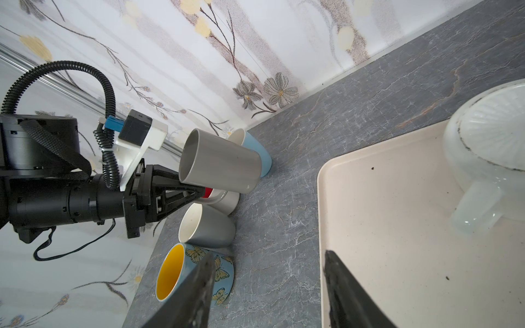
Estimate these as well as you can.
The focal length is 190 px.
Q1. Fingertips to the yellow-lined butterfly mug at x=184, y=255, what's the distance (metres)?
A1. Approx. 0.283 metres

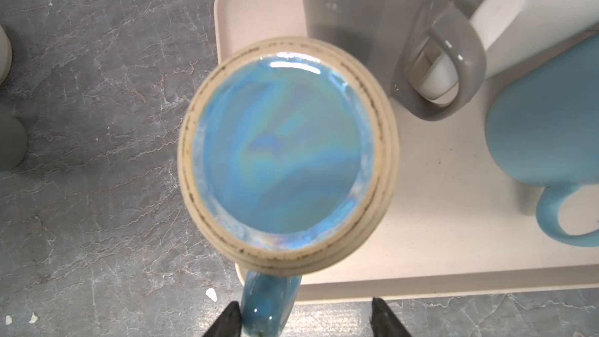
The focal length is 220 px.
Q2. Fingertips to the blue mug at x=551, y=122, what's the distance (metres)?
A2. Approx. 0.167 metres

